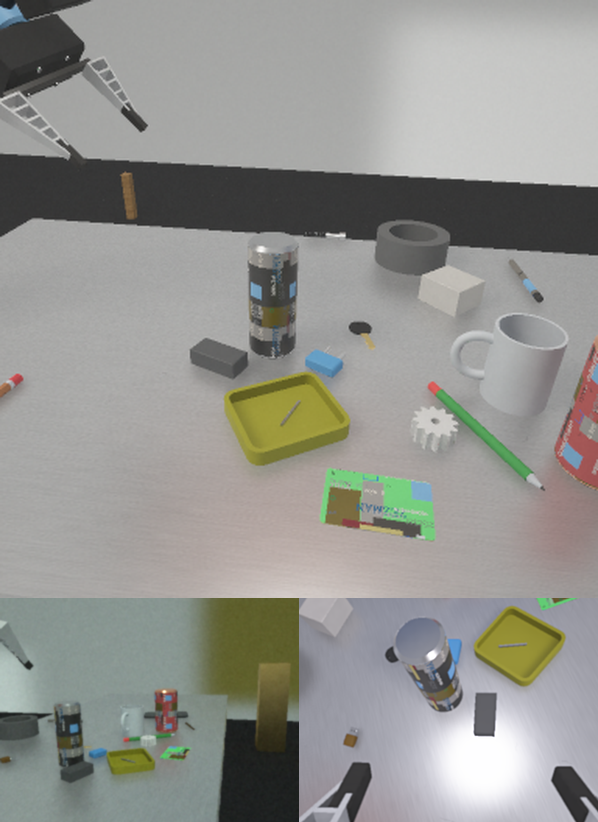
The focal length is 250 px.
The distance from the plug near (454, 648) to the can near (429, 662) is 5.8in.
From the lens, the plug near (454, 648) is about 15.2in away.
Measured from the camera, the can near (429, 662) is 9.7in away.
As far as I can tell, the tray near (519, 657) is 14.6in from the camera.
